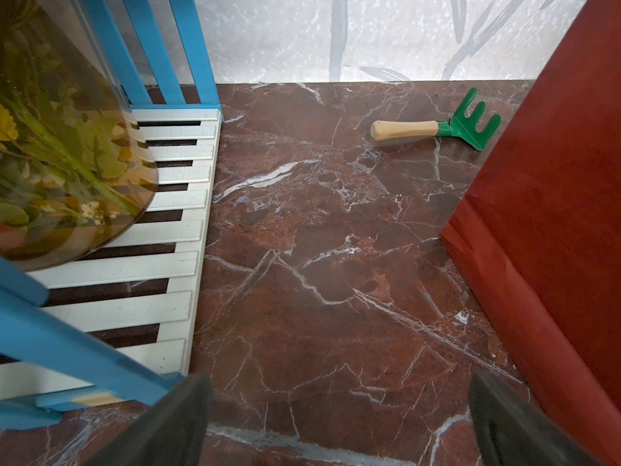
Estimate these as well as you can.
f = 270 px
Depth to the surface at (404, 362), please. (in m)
Roughly 0.195 m.
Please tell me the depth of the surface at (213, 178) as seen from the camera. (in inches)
It's 11.1 in away.
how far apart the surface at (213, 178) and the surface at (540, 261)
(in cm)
My estimate is 27.7 cm.
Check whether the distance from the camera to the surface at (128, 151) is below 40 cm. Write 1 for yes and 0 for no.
1
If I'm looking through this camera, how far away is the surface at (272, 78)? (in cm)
Roughly 43.7 cm from the viewpoint.
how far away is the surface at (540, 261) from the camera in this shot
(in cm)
About 15.0 cm.
